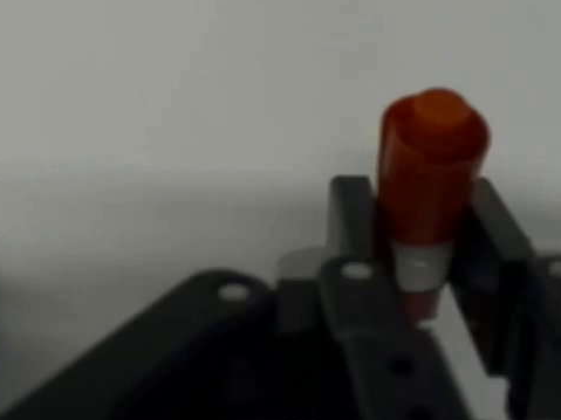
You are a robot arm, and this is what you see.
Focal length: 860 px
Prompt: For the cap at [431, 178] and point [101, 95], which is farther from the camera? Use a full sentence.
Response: Checking the cap at [431, 178] against point [101, 95], the farther from the camera turns out to be point [101, 95].

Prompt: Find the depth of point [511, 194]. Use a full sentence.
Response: The camera's distance to point [511, 194] comes out to 247 mm.

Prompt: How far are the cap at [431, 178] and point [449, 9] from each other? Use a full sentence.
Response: The Euclidean distance from the cap at [431, 178] to point [449, 9] measures 96 mm.

